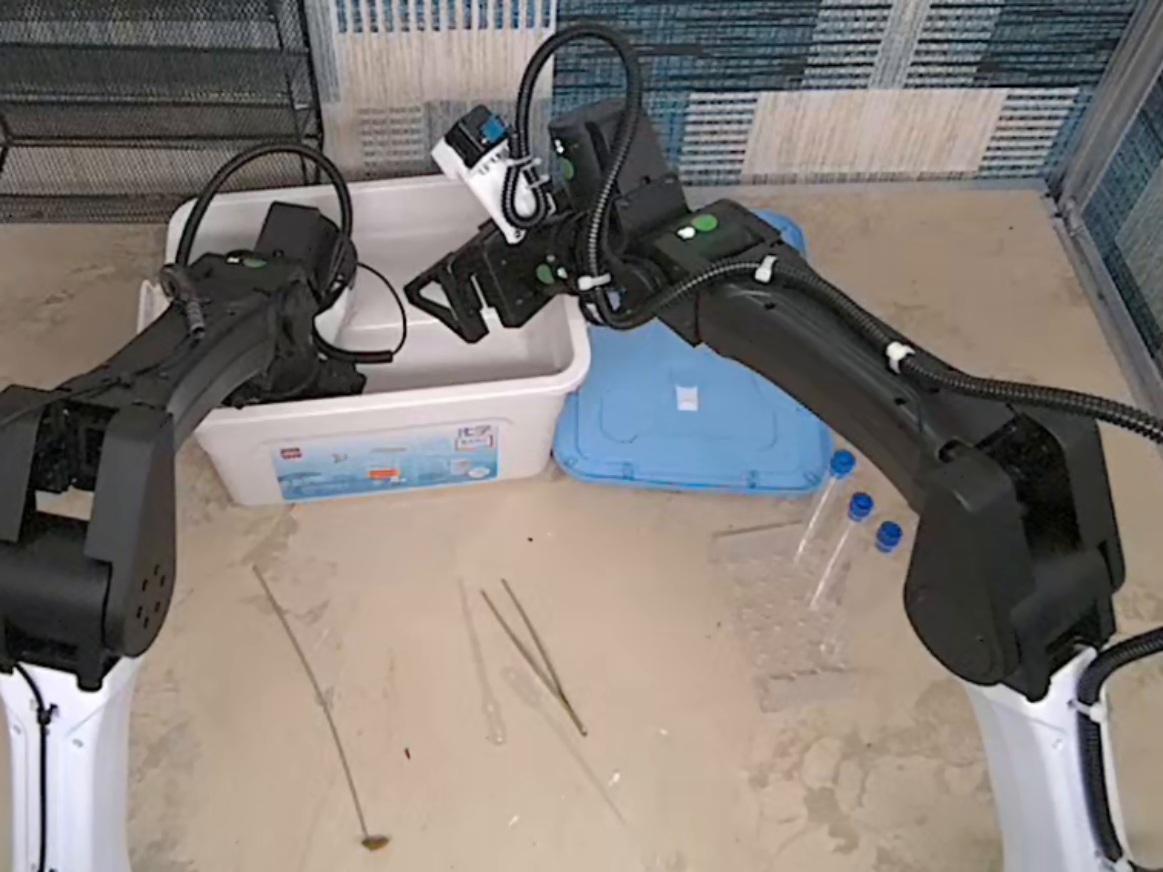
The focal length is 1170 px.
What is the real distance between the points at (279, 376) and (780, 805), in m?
0.481
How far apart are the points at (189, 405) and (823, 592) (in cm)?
52.4
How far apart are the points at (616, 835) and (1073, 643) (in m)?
0.373
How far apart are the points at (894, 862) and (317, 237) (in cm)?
60.7
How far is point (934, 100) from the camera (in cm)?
121.2
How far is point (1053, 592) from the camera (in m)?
0.564
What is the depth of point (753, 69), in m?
1.175
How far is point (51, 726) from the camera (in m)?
0.590
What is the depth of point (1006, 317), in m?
1.150
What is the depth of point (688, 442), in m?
1.043
